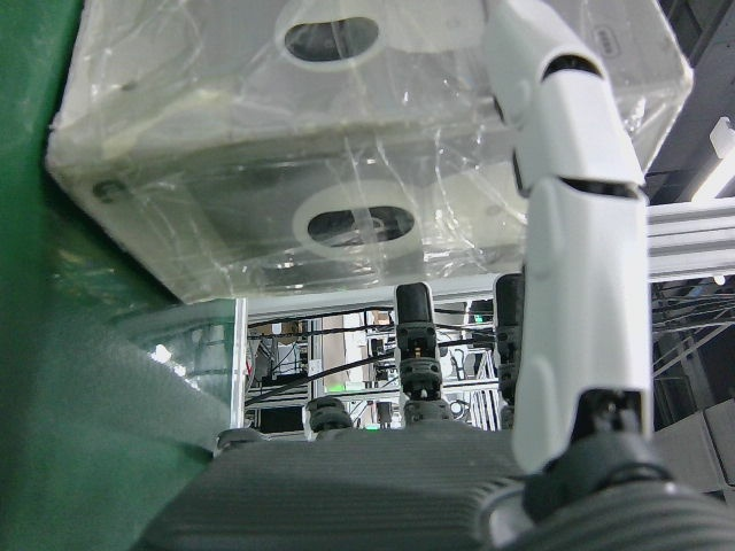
Where along the depth axis is pixel [370, 57], counting from the camera?
Answer:
5.4 inches
Where along the depth axis is pixel [320, 35], counting from the camera?
Answer:
5.5 inches
Where along the depth axis is pixel [63, 312], counting from the camera?
Answer:
4.7 inches
Where along the depth axis is pixel [83, 395], counting from the camera?
Answer:
4.9 inches
Where along the depth axis is pixel [376, 458], counting from the camera?
Answer:
3.9 inches
Where along the depth axis is pixel [72, 433], counting from the camera?
Answer:
4.7 inches
Where along the depth axis is pixel [41, 132], counting from the camera?
Answer:
4.6 inches
what is distance between pixel [72, 433] and pixel [41, 132]
Answer:
2.6 inches
